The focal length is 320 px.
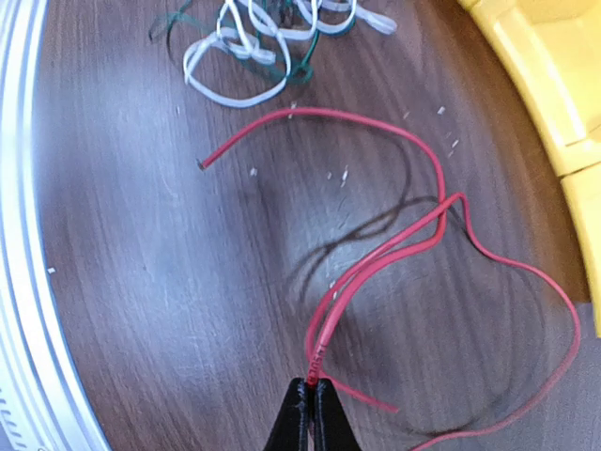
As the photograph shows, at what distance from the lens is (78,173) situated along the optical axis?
16.7 centimetres

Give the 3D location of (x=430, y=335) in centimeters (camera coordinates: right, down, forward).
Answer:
(7.4, 6.6, 16.9)

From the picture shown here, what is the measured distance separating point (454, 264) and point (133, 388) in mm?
211

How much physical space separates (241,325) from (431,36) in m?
0.219

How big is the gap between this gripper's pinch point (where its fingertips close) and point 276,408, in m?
0.092

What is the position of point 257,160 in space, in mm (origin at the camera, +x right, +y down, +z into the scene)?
(-26, -35, 171)

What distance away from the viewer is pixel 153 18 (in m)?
0.173

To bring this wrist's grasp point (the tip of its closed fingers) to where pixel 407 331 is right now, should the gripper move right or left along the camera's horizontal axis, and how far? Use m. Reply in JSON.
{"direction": "right", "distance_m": 0.057}

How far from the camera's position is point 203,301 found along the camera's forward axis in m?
0.167

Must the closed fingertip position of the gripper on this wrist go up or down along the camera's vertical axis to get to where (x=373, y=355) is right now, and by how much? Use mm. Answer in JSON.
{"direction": "down", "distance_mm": 20}

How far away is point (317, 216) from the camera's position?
0.171 m

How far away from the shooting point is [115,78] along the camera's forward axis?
0.171 metres

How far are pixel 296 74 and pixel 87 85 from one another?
0.475 ft

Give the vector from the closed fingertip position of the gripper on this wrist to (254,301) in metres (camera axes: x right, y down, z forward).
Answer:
(-0.029, -0.013, 0.075)

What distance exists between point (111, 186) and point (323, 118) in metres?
0.133

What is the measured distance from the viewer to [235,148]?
0.171 metres

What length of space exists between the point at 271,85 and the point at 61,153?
14.8 centimetres

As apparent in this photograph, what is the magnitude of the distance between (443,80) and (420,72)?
1.7 centimetres

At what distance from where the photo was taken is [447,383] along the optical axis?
0.552 feet

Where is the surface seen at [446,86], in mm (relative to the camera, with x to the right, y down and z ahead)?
(90, -87, 177)

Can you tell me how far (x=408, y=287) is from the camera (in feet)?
0.558

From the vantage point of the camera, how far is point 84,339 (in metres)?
0.163
